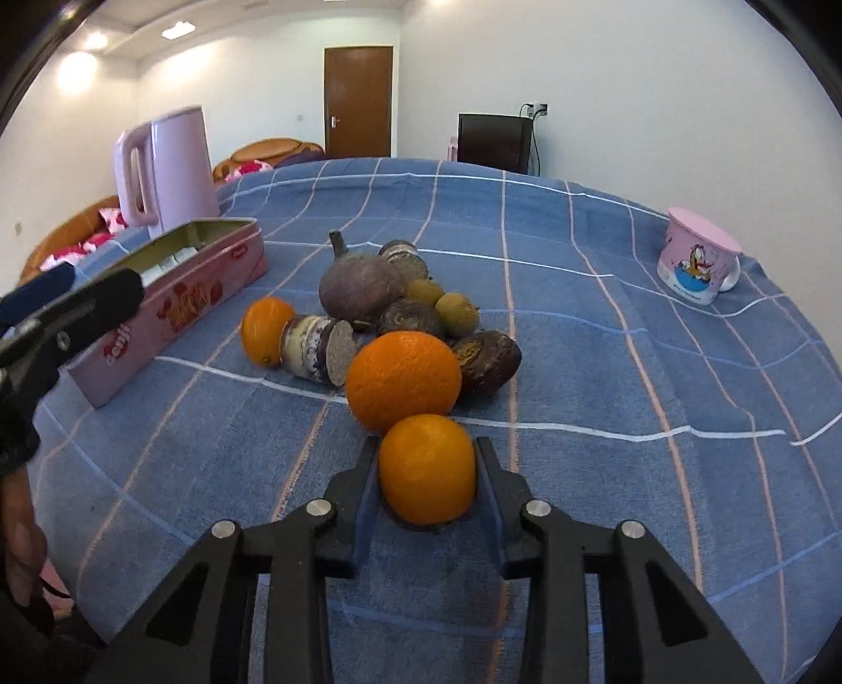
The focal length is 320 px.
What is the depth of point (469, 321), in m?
0.18
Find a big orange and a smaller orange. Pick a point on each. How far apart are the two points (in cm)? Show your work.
Big orange: at (402, 379), depth ≈ 11.5 cm
Smaller orange: at (428, 468), depth ≈ 9.6 cm
Gap in the image plane ≈ 2.8 cm
Depth gap = 11.5 − 9.6 = 1.9 cm
Distance = √(gap in the image plane² + depth gap²) = √(2.8² + 1.9²) = 3.4 cm
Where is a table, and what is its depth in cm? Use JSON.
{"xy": [604, 327], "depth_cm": 20.3}
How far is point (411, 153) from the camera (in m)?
3.19
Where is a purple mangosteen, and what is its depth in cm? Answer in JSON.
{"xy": [361, 287], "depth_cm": 17.1}
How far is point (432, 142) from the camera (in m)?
2.58
